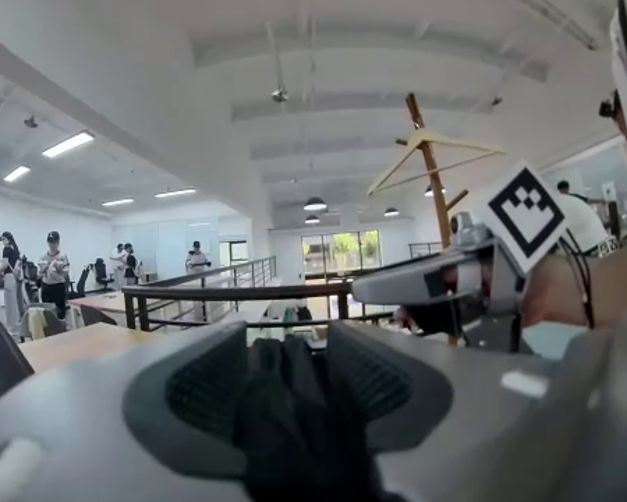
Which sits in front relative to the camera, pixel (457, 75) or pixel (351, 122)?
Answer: Pixel (457, 75) is in front.
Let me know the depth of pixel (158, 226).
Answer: It's 4.91m away.
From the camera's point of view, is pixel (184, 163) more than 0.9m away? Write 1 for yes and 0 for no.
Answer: 1
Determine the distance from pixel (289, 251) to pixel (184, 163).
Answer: Roughly 4.95m.
